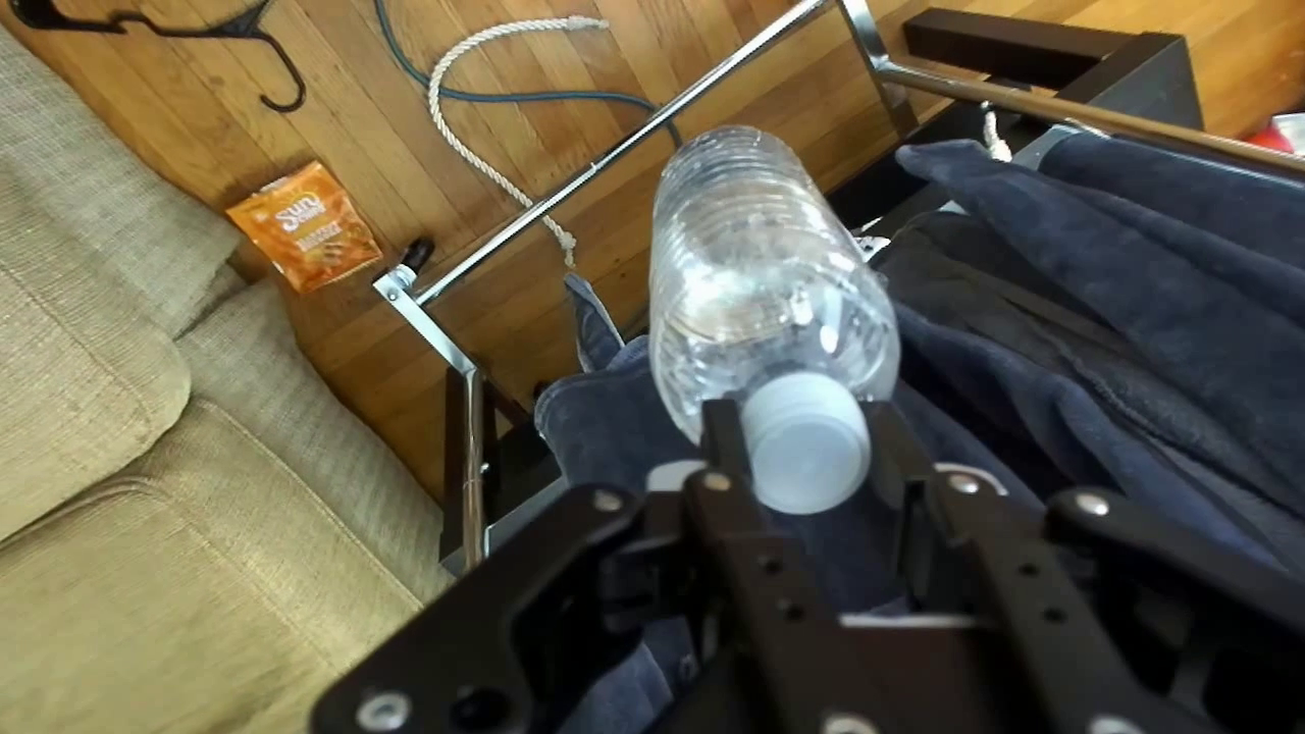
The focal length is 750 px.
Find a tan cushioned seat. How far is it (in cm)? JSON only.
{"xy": [197, 597], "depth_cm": 71.6}
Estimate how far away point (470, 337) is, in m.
1.153
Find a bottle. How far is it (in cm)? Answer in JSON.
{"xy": [772, 337], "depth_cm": 18.0}
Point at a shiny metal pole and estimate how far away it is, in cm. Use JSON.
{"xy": [731, 64], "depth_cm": 96.4}
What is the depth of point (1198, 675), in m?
0.104
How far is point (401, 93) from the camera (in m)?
0.976
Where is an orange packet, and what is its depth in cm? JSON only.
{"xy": [297, 217], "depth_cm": 100.7}
